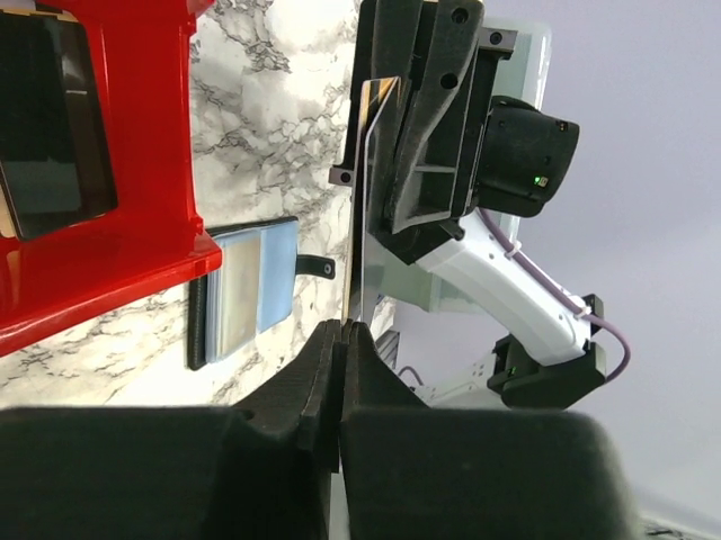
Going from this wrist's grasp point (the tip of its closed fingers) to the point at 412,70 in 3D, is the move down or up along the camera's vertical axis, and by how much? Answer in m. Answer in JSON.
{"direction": "up", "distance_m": 0.113}

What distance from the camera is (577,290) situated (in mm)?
873

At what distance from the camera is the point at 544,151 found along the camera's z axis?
0.927ft

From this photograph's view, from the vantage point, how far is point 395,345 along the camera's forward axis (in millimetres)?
1005

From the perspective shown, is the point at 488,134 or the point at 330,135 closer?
the point at 488,134

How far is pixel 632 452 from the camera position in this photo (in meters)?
0.89

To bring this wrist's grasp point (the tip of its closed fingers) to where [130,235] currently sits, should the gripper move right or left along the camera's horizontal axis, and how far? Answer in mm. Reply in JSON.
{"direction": "left", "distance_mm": 112}

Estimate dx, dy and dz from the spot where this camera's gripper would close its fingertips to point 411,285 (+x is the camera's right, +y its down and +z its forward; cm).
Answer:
(8.1, -0.4, 54.9)

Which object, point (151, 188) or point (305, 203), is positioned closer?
point (151, 188)

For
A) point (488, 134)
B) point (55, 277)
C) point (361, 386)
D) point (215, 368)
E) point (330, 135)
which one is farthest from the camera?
point (330, 135)

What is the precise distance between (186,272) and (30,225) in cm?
7.0

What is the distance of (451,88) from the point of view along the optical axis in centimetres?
19.9

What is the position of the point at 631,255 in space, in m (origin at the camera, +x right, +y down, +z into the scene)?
(0.504, -0.037, 0.827)

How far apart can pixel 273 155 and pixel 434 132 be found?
204 millimetres

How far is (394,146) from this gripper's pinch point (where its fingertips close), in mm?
77

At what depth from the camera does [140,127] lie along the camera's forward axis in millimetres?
221

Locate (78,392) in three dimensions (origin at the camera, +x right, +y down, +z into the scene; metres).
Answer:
(-0.156, 0.064, 0.239)

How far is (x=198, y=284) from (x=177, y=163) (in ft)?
0.35

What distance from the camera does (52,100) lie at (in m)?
0.19

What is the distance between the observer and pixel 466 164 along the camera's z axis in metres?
0.23

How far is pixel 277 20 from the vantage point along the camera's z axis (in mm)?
356

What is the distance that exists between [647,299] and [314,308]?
2.173ft

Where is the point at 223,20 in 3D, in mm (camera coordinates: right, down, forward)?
(-95, -172, 295)

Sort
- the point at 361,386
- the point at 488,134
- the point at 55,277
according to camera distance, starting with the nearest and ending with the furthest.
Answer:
the point at 361,386, the point at 55,277, the point at 488,134

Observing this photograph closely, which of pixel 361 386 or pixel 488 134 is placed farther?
pixel 488 134

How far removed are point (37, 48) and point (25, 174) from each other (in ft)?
0.17

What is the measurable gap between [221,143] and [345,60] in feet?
0.81
